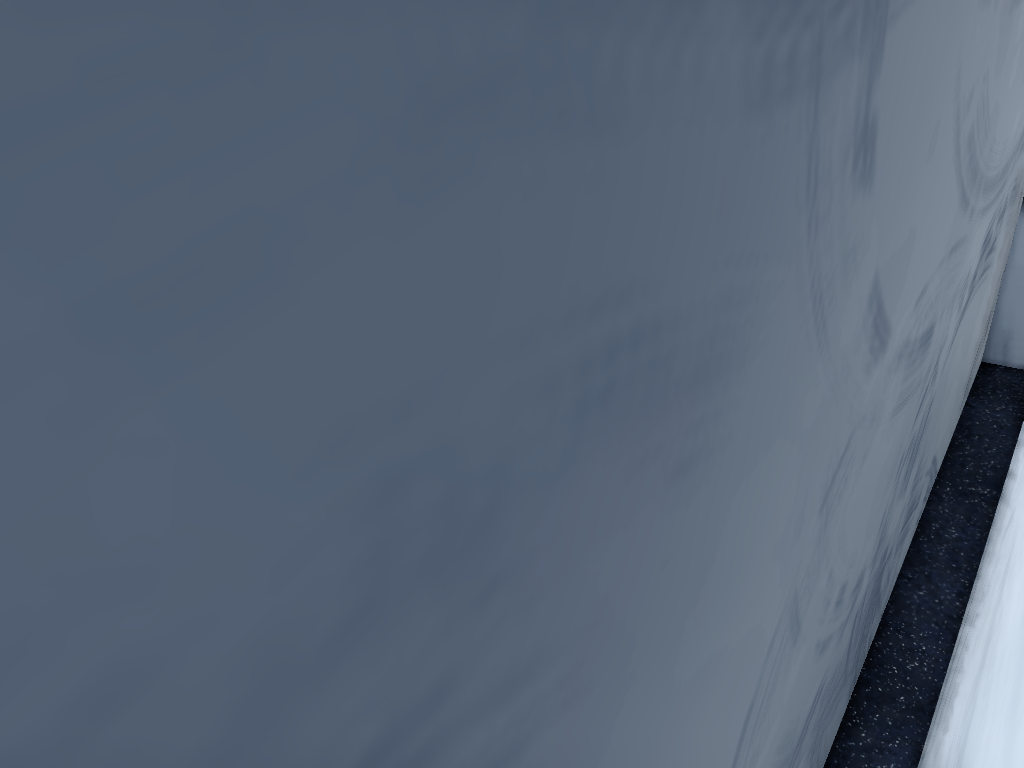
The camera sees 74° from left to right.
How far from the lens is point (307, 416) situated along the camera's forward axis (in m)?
0.174

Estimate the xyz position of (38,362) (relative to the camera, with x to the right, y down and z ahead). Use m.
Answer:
(-0.086, -0.004, 0.124)

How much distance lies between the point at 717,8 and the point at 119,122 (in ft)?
0.831

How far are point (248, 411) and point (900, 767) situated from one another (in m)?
1.784

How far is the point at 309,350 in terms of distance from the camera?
0.170 metres

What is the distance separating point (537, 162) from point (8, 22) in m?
0.143

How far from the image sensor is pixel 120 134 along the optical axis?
0.411ft

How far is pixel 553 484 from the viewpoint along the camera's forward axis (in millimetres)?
280

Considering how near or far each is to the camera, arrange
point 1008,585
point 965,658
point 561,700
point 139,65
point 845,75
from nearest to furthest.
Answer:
point 139,65 < point 561,700 < point 1008,585 < point 845,75 < point 965,658

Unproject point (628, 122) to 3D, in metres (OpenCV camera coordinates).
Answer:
(0.044, -0.098, 0.257)

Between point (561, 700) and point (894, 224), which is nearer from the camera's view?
point (561, 700)

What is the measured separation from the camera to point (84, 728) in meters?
0.148

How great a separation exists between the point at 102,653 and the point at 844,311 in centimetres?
60.5

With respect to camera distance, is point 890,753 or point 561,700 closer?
point 561,700

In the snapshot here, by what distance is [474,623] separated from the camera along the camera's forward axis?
259 mm

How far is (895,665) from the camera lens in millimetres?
1631

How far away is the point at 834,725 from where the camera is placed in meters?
1.462

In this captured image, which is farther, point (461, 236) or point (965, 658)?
point (965, 658)

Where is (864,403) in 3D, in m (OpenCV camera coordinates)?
(0.408, 0.023, 0.790)

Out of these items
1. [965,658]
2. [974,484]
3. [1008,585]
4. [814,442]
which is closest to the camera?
[1008,585]

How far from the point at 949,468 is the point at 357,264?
7.565ft

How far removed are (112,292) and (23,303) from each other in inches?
0.58

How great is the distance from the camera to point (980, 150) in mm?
1026
